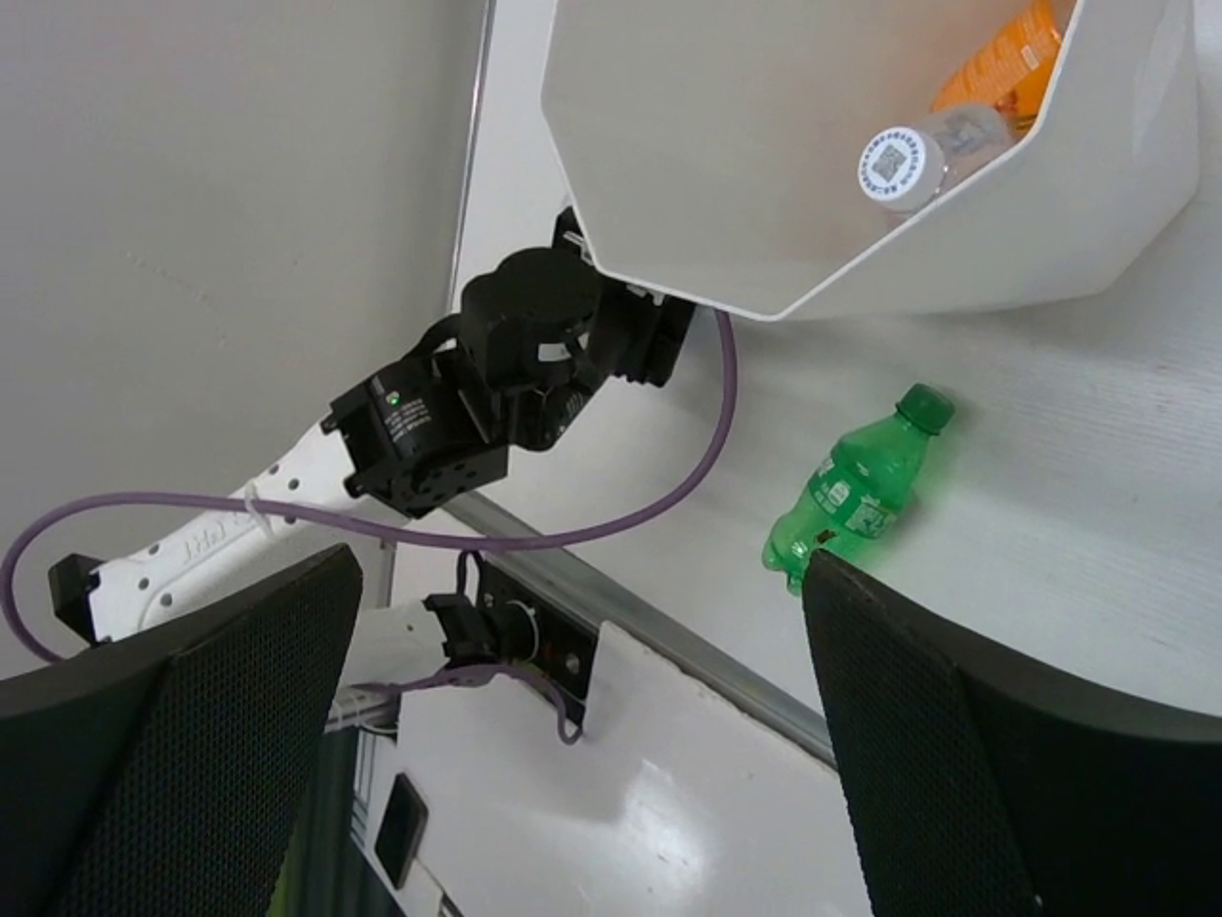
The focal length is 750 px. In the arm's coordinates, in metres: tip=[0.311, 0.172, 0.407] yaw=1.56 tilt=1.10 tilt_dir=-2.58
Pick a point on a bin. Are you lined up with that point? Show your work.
Bin: pixel (711, 123)
Going straight down, the gripper lands at: (1105, 481)
Error right in the picture ~ -0.125 m
Error up in the picture ~ 0.177 m
Picture right, in the arm's axes = (cos(yaw), sin(yaw)) = (cos(1.56), sin(1.56)) = (0.011, 1.000)
Picture up, in the arm's axes = (-sin(yaw), cos(yaw)) = (-1.000, 0.011)
Move = error right * picture right + error up * picture up = -0.125 * (0.011, 1.000) + 0.177 * (-1.000, 0.011) = (-0.178, -0.123) m
Target = tip + move = (0.311, 0.172) + (-0.178, -0.123) = (0.133, 0.049) m
Distance to move = sqrt((-0.178)**2 + (-0.123)**2) = 0.216 m
Lined up (within 0.02 m)? 0.216 >= 0.02, so no
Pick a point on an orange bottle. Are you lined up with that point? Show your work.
Orange bottle: pixel (1007, 77)
Going straight down, the gripper lands at: (1105, 481)
Error right in the picture ~ -0.024 m
Error up in the picture ~ 0.200 m
Picture right, in the arm's axes = (cos(yaw), sin(yaw)) = (cos(1.56), sin(1.56)) = (0.011, 1.000)
Picture up, in the arm's axes = (-sin(yaw), cos(yaw)) = (-1.000, 0.011)
Move = error right * picture right + error up * picture up = -0.024 * (0.011, 1.000) + 0.200 * (-1.000, 0.011) = (-0.200, -0.022) m
Target = tip + move = (0.311, 0.172) + (-0.200, -0.022) = (0.111, 0.150) m
Distance to move = sqrt((-0.200)**2 + (-0.022)**2) = 0.201 m
Lined up (within 0.02 m)? 0.201 >= 0.02, so no
